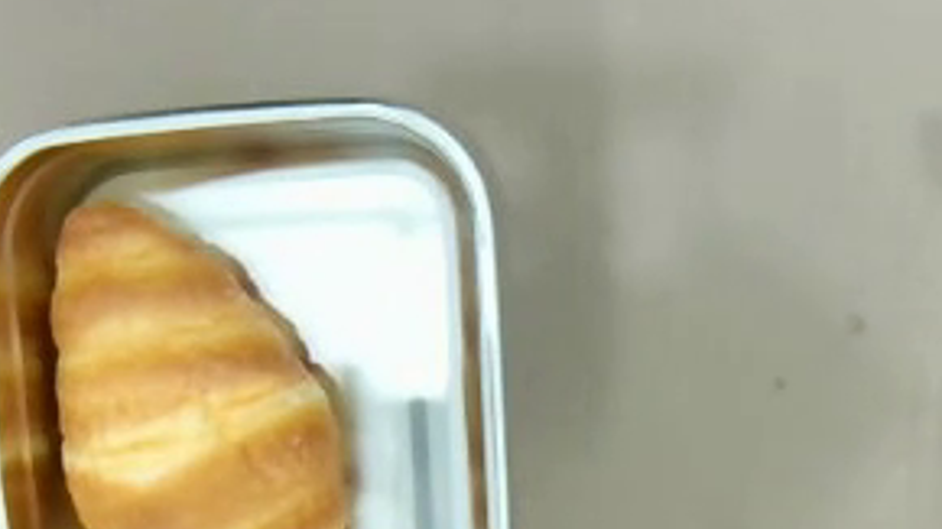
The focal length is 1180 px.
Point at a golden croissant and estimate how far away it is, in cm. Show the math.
Location: (203, 442)
Edge pixels: (67, 476), (342, 451)
Size in pixels = sqrt((342 - 67)**2 + (476 - 451)**2) = 276 px
Actual size ~ 7.0 cm
Distance from the camera = focal length * actual size / size in pixels = 1180 * 7.0 / 276 = 29.9 cm
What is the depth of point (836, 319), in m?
0.310
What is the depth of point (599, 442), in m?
0.319
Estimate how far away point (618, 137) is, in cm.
30.6
